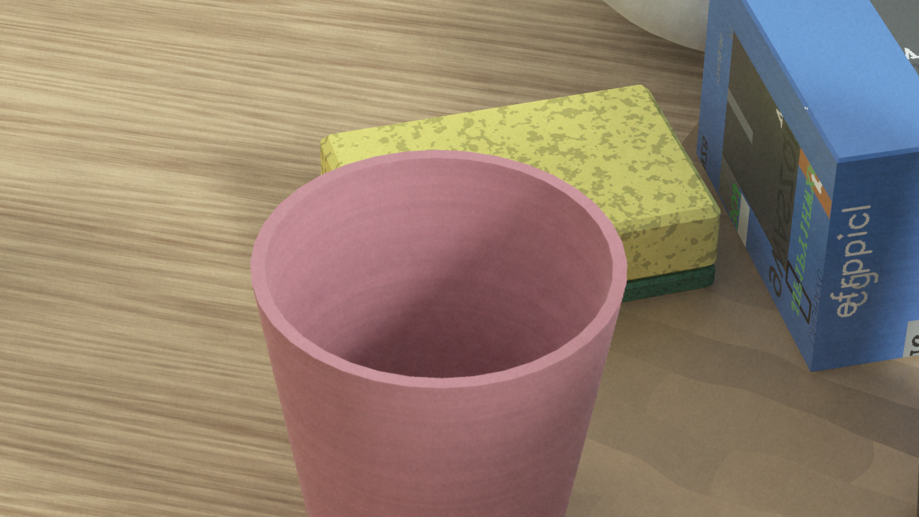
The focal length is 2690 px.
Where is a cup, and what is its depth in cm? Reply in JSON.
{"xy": [439, 309], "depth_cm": 61.3}
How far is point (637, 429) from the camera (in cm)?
64.5
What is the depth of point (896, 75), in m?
0.647
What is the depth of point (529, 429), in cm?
55.2
